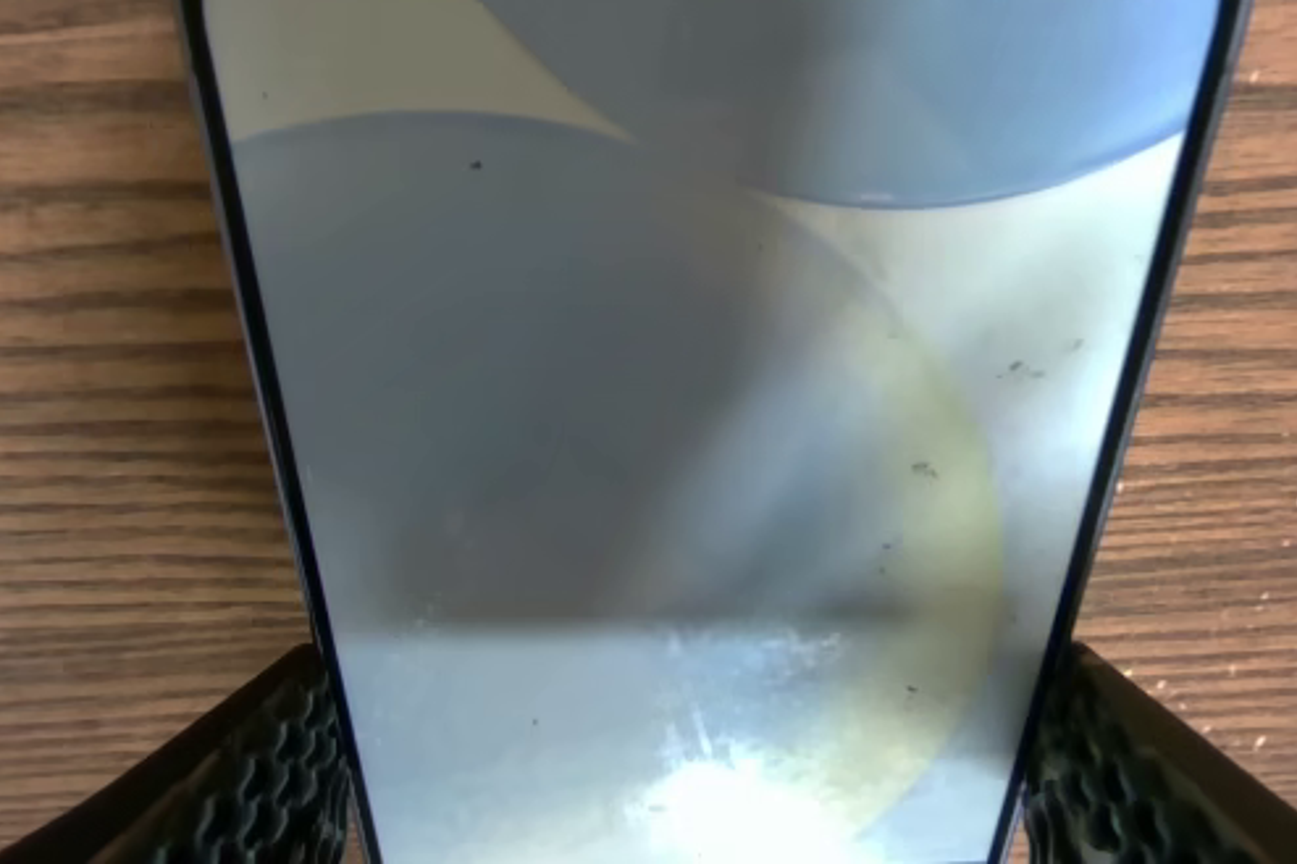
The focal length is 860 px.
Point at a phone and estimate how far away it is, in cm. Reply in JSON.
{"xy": [707, 198], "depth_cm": 6.8}
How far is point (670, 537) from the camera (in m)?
0.081
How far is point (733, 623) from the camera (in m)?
0.085
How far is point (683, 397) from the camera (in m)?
0.076
